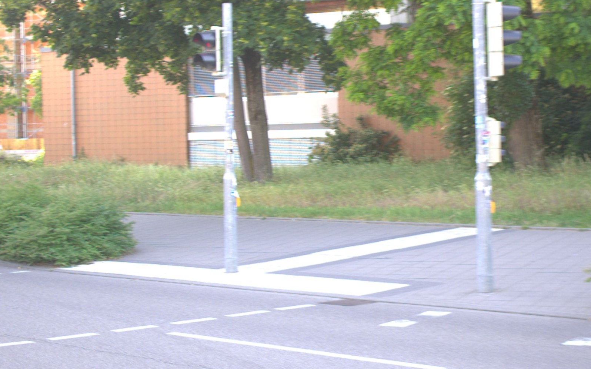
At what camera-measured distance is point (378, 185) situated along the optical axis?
25670 millimetres

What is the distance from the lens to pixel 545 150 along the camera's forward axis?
27377 mm

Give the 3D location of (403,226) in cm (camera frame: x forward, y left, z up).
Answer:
(2165, -185, -72)

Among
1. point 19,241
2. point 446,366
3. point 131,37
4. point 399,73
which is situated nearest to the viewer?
point 446,366

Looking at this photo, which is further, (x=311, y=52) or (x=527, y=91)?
(x=527, y=91)

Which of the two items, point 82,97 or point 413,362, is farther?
point 82,97

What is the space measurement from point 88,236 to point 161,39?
10683 millimetres

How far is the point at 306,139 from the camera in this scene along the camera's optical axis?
4112 centimetres

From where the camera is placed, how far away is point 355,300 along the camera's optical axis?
45.8 feet

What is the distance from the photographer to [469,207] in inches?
873

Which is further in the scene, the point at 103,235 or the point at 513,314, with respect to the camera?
the point at 103,235

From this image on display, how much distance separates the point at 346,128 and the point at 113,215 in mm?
19908

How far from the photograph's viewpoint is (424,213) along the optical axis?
22.2 meters

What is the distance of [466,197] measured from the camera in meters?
22.4

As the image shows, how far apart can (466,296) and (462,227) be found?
7.29 meters

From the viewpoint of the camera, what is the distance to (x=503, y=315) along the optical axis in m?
12.5

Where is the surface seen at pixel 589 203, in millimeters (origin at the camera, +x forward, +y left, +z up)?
(20986, -4852, -310)

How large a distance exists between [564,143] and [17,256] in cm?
1876

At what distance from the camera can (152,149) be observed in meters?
44.1

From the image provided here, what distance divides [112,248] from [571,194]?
25.5 feet

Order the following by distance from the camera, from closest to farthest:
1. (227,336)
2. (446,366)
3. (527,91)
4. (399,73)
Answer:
(446,366) < (227,336) < (399,73) < (527,91)

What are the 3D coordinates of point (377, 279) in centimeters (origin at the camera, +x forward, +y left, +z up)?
(1552, -100, -116)

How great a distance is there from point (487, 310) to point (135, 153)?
32642 mm
